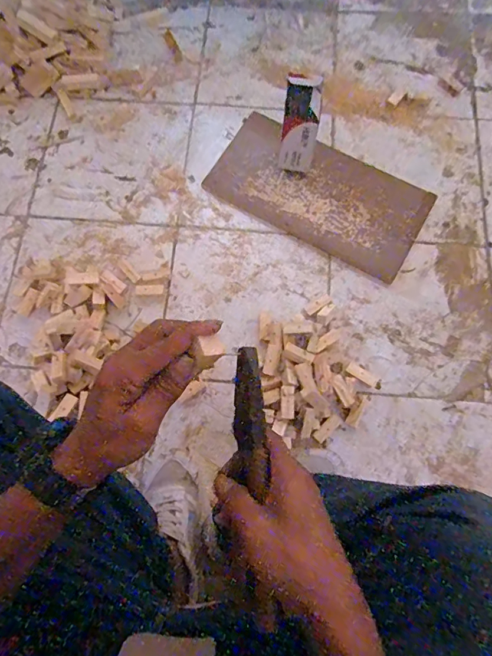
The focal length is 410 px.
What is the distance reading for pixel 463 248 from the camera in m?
0.784

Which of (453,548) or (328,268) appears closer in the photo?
(453,548)

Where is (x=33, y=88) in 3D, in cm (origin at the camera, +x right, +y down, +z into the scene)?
(-45.3, -51.1, 87.6)

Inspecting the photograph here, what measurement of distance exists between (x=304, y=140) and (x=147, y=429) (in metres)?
0.629

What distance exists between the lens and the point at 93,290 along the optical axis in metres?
0.742

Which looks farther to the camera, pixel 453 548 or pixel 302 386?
pixel 302 386

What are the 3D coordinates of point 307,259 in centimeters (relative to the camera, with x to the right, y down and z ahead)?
(11.8, -13.1, 78.7)

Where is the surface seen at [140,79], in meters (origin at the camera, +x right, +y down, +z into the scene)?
(-0.228, -0.539, 0.889)

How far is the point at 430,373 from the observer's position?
72.8 cm

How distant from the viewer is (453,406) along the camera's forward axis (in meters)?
0.711

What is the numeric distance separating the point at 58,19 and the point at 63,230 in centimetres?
45.0

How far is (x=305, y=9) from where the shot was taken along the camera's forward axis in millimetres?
938

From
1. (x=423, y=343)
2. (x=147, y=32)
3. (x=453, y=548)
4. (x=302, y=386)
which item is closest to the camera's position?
(x=453, y=548)

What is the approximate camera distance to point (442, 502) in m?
0.322

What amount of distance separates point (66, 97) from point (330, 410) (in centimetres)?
84.3

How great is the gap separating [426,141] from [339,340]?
45.7 cm

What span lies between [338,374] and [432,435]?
19.0 cm

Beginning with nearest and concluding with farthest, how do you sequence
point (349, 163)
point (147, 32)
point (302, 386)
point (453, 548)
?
point (453, 548) < point (302, 386) < point (349, 163) < point (147, 32)

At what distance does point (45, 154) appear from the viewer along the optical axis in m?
0.853

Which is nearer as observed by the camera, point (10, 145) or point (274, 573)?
point (274, 573)

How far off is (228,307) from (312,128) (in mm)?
349

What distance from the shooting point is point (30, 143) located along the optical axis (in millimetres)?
858

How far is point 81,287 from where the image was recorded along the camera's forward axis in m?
0.743
